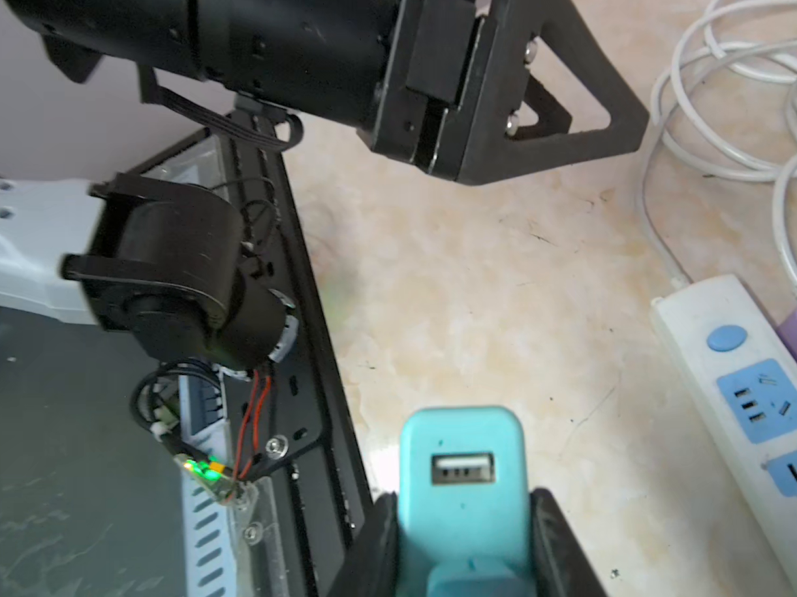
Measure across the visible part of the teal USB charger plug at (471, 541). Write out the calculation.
True size ≈ 2.4 cm
Endpoints: (400, 544), (529, 539)
Size in pixels = sqrt((529 - 400)^2 + (544 - 539)^2) = 129 px
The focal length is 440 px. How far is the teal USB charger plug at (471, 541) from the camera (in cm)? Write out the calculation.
Distance = focal length * true size / size in pixels = 440 * 2.4 / 129 = 8.2 cm
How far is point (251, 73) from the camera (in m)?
0.142
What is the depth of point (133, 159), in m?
0.544
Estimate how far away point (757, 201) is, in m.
0.312
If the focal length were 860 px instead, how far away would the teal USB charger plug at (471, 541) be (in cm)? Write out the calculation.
Distance = focal length * true size / size in pixels = 860 * 2.4 / 129 = 16.0 cm
